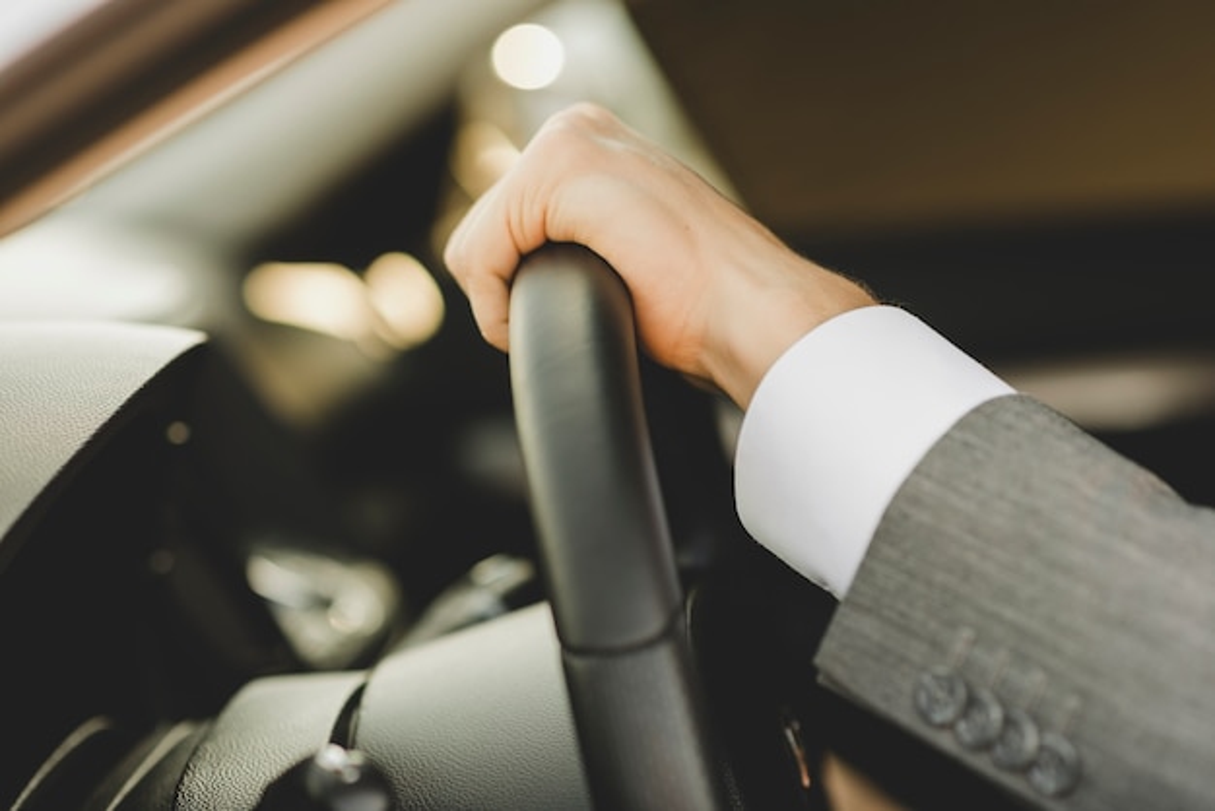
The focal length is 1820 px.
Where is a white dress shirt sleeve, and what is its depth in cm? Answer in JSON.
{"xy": [847, 435], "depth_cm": 64.5}
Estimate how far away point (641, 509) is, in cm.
52.2
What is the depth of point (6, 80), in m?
0.682
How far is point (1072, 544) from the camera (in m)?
0.605
